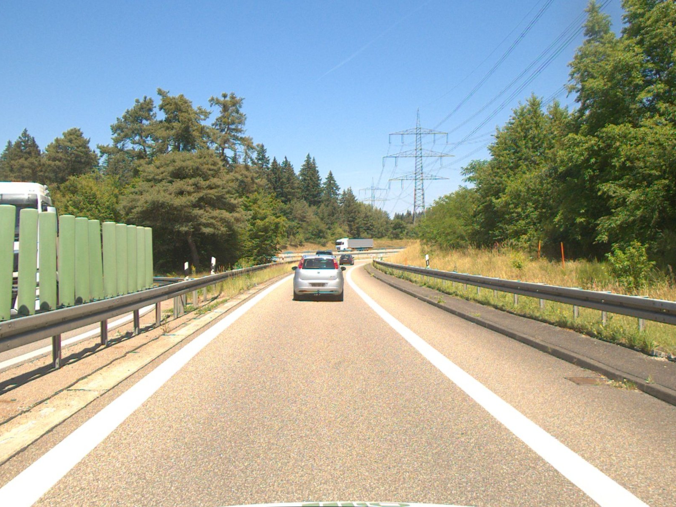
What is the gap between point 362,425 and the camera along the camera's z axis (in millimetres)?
6160

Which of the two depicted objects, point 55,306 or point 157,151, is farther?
point 157,151

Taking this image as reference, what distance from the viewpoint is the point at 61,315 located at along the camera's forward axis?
8.51 m

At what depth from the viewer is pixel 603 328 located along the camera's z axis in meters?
11.5

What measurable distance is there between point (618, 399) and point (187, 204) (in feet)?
132

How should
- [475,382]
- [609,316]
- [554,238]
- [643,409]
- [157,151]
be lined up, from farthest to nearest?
[157,151] > [554,238] > [609,316] > [475,382] > [643,409]

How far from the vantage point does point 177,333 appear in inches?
495

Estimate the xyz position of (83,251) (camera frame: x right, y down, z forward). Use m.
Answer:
(-3.74, -0.03, 9.91)

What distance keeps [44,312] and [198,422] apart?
3256 mm

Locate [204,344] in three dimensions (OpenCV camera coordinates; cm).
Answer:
(-228, 148, 1161)

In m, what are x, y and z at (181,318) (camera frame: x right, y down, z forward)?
(-3.79, 1.49, 16.39)

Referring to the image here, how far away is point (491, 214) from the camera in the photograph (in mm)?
45883

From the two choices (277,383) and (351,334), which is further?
(351,334)

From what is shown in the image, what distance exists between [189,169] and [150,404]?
4370 centimetres

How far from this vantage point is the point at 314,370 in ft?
29.4

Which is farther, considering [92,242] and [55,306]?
[92,242]

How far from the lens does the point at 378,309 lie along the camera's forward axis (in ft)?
61.9

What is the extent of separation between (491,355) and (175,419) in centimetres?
574

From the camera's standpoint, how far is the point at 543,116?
46.1 metres

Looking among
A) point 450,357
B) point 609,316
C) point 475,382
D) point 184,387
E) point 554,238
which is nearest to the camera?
point 184,387

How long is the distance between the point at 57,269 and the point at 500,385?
569cm

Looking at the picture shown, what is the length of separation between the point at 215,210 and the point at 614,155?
28.5 meters

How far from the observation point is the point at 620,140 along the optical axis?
27.9m
